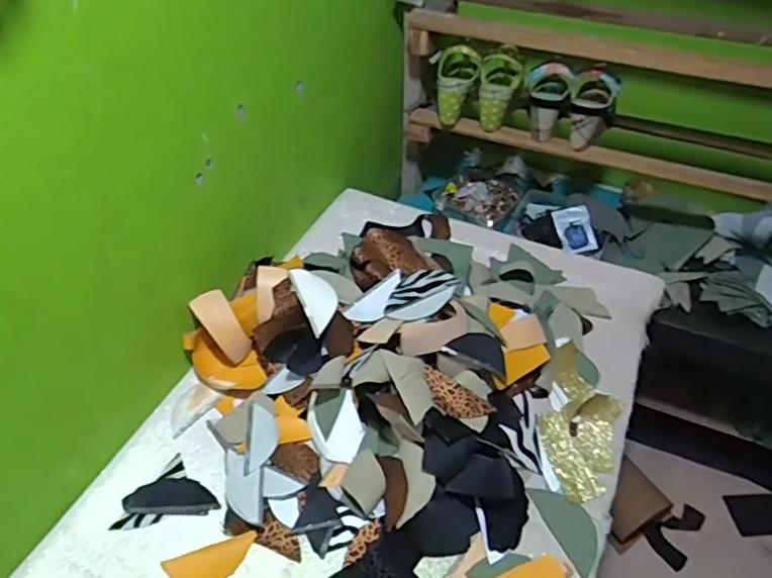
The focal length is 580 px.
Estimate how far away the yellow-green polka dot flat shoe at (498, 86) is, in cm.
114.5
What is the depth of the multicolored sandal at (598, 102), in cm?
110.0
